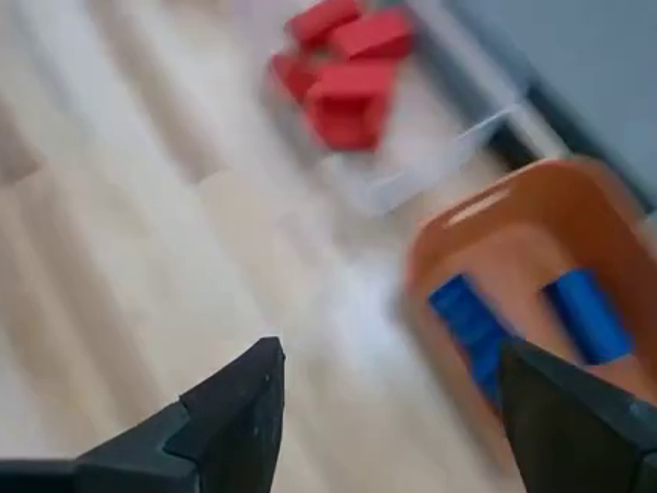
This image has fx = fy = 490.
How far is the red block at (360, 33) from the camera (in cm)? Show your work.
True size ≈ 6.5 cm
Edge pixels: (332, 33), (412, 33)
Size in pixels = 412 − 332 = 80 px
Depth = focal length × true size / size in pixels = 490 × 6.5 / 80 = 39.8 cm
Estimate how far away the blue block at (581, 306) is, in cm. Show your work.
True size ≈ 6.3 cm
Edge pixels: (563, 275), (613, 359)
Size in pixels = √((613 − 563)² + (359 − 275)²) = 98 px
Depth = focal length × true size / size in pixels = 490 × 6.3 / 98 = 31.5 cm
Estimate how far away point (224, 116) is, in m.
0.42
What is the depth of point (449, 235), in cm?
33.3
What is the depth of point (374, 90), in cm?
37.9
